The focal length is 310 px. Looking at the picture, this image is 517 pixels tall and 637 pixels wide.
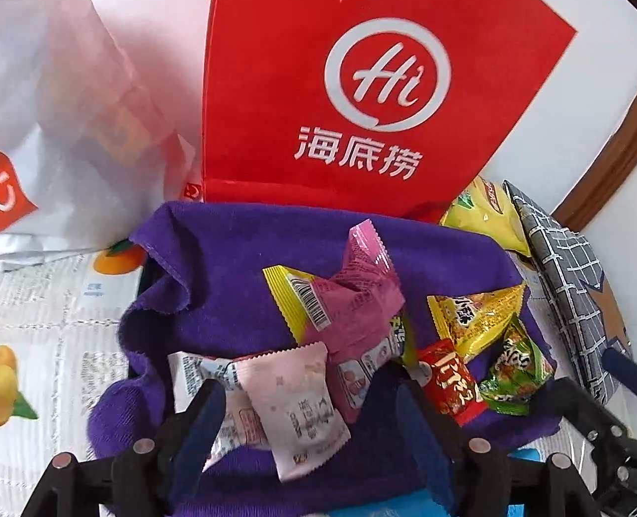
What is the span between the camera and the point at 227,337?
7.66 inches

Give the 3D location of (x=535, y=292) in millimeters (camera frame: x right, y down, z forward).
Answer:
(292, 33, 334)

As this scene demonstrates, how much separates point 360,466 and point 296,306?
0.363 feet

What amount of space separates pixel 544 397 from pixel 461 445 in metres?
0.22

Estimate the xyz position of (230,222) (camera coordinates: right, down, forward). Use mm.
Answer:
(-68, -29, 230)

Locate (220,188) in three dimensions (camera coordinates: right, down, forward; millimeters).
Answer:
(-75, -56, 225)

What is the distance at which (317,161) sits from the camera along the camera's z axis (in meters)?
0.22

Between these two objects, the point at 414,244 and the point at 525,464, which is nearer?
the point at 525,464

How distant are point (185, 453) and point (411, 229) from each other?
252 millimetres

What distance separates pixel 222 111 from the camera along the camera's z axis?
0.578ft

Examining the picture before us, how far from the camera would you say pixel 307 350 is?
0.17 m

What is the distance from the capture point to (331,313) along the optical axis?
0.17 metres

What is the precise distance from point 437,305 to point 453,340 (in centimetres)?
3.9

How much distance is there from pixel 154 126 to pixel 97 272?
0.399ft

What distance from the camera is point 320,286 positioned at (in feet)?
0.57

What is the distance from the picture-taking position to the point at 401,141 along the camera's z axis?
0.21 metres

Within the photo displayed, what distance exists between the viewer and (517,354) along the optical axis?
0.646 feet

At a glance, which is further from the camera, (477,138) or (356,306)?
(477,138)

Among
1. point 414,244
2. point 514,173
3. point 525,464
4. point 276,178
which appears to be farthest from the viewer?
point 514,173

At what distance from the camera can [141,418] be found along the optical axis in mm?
122

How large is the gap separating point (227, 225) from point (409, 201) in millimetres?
155

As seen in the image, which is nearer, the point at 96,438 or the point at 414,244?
the point at 96,438

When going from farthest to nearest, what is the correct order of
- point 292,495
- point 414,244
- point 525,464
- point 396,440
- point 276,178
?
1. point 414,244
2. point 276,178
3. point 396,440
4. point 292,495
5. point 525,464
